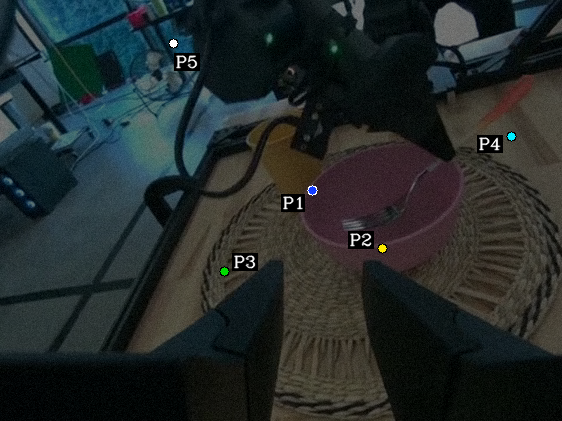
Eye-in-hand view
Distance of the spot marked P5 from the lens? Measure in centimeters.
The depth is 436.9 centimetres.

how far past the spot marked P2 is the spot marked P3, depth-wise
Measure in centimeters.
It's 16.5 centimetres deeper.

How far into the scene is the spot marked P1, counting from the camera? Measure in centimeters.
40.1 centimetres from the camera.

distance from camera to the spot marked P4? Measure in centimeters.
Close to 46.5 centimetres.

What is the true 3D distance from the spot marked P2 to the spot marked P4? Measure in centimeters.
roughly 29.1 centimetres

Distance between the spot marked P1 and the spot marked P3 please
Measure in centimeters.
Somewhere around 15.6 centimetres.

